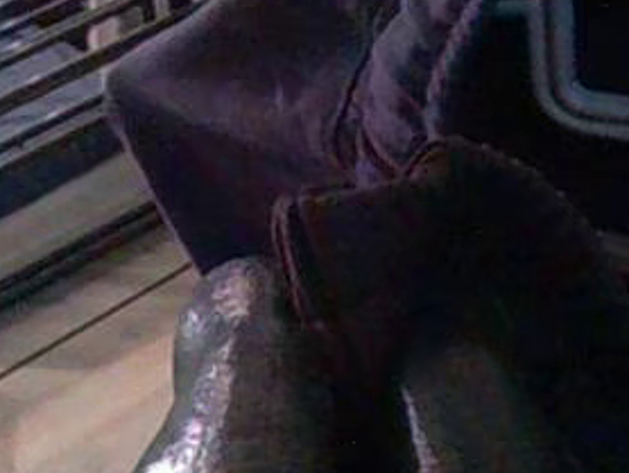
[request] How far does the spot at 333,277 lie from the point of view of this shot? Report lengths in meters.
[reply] 0.076 metres.
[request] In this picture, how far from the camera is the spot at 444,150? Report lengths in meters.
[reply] 0.086 metres.
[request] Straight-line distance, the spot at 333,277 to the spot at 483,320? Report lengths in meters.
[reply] 0.014 metres.
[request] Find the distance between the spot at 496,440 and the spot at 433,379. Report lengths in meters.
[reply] 0.008 metres.
